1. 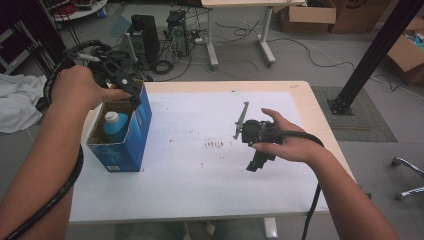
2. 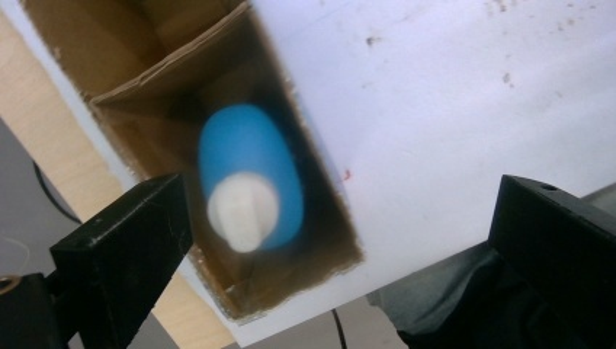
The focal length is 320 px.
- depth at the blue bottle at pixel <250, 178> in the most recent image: 149 mm
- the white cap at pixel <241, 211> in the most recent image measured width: 32 mm
